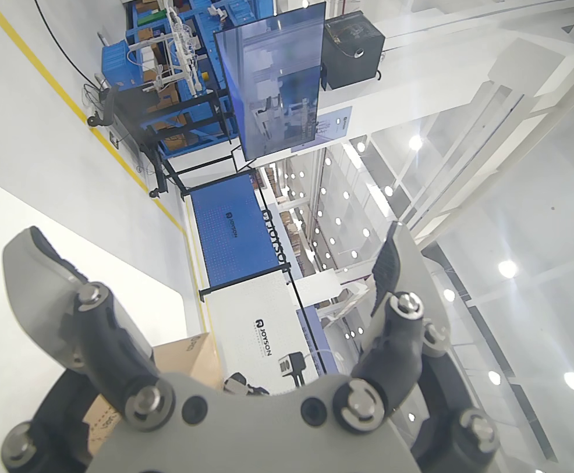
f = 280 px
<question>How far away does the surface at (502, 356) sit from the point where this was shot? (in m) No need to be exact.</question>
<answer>5.6</answer>
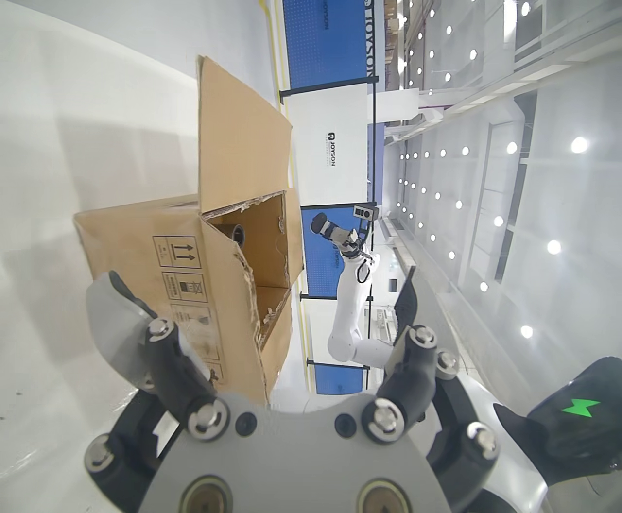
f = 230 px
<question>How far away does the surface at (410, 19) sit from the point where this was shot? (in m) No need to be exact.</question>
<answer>4.5</answer>
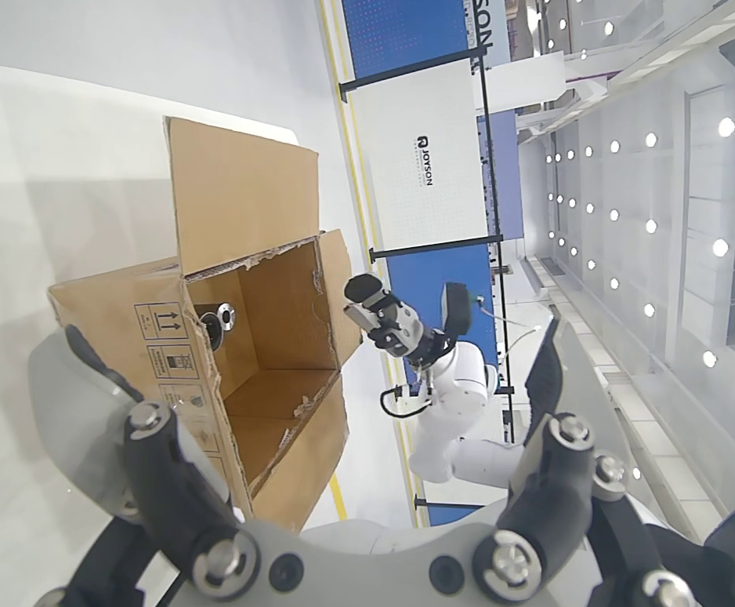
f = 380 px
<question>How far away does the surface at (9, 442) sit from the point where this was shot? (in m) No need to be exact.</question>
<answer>0.3</answer>
